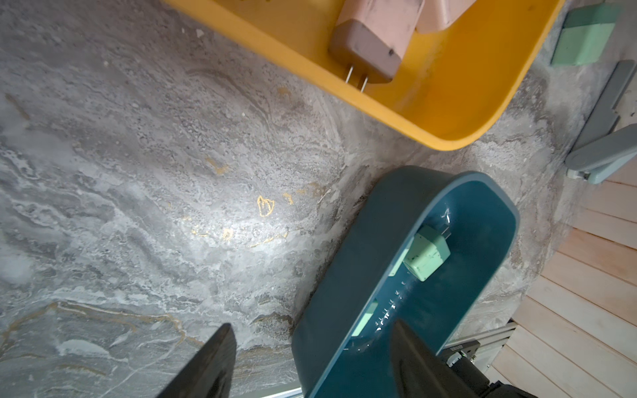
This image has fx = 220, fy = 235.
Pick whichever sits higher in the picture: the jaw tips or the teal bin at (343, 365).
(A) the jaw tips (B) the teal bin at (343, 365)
(A)
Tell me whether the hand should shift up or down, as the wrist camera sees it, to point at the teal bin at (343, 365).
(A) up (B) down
(B)
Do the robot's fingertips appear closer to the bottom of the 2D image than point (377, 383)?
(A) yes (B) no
(B)
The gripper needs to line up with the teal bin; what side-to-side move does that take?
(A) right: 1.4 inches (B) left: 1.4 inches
(A)
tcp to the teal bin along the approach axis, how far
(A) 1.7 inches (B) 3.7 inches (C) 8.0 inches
(B)
